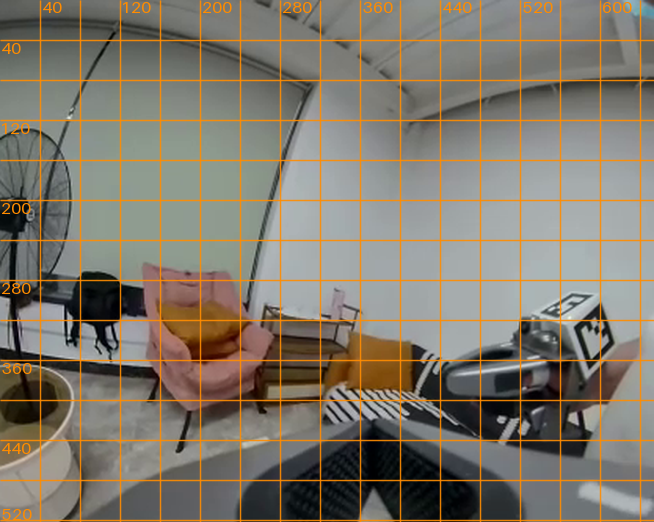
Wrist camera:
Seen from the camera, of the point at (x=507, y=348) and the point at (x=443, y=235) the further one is the point at (x=443, y=235).
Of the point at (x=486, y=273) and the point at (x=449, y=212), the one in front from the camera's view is the point at (x=486, y=273).
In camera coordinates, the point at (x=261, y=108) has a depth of 1.89 m.
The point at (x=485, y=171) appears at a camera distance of 1.51 m.
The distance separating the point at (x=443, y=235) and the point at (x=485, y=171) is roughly 0.59 m.
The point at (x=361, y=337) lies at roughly 1.47 m from the camera.
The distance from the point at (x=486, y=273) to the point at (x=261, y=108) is 2.16 m.
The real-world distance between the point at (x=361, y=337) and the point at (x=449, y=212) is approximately 1.18 m.
